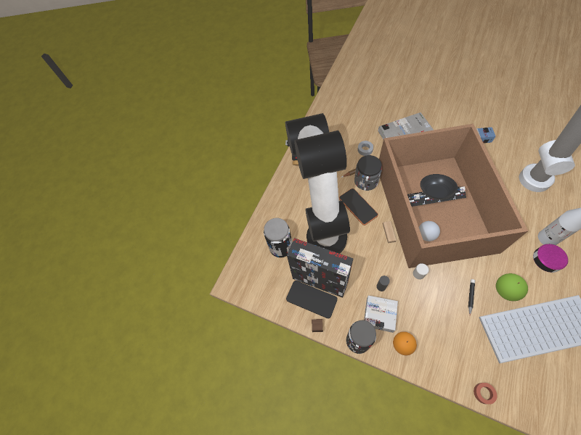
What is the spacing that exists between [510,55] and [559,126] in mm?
414

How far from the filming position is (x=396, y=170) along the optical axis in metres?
1.098

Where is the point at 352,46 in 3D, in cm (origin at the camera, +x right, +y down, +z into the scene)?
(29.0, -79.8, 163.0)

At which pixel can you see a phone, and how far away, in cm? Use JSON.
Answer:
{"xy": [311, 299], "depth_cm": 109.5}

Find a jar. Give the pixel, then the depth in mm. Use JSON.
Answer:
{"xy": [277, 237], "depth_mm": 1049}

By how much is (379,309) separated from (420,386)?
229 millimetres

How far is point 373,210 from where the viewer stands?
1.221 meters

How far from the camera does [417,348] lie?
1.014m

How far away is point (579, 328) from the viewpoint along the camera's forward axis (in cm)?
98.8

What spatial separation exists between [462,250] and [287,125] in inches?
24.97

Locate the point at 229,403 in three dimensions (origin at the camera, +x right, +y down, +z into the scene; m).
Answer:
(-0.310, 0.942, 1.766)

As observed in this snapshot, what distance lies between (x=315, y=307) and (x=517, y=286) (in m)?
0.583

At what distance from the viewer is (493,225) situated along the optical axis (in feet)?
3.663

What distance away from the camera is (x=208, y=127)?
263.4 centimetres

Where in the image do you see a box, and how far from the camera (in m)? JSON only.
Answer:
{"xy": [319, 267], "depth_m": 0.926}

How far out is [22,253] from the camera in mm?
2265

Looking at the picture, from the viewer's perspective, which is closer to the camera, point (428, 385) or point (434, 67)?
point (428, 385)

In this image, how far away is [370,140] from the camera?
4.503 ft

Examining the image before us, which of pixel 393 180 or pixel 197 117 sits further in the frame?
pixel 197 117
